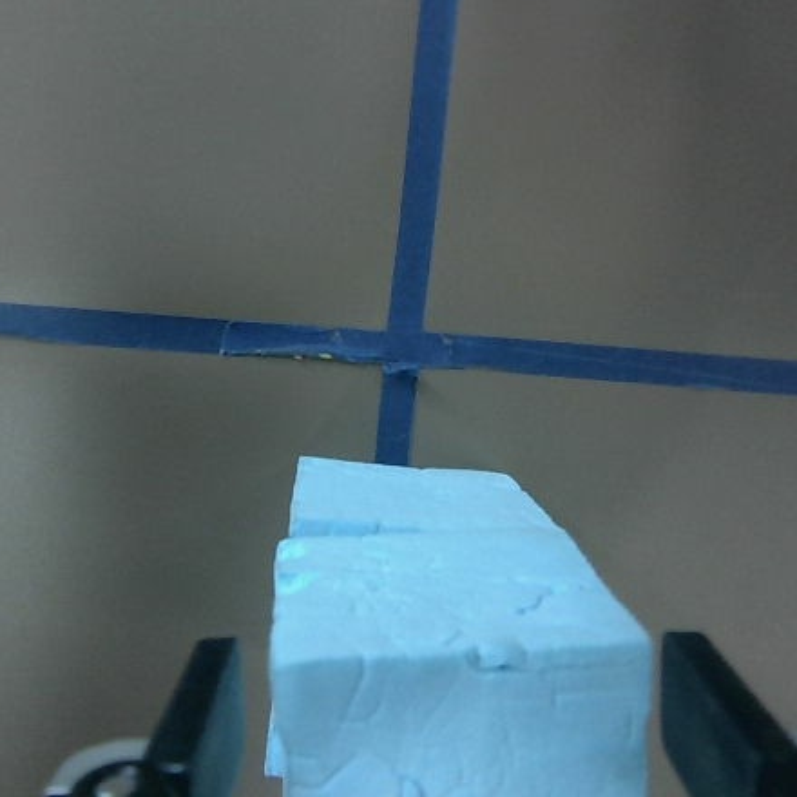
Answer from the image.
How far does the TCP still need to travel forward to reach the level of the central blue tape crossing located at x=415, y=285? 0.081 metres
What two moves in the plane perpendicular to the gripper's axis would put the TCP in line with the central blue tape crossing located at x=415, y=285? 0.004 metres left; 0.071 metres up
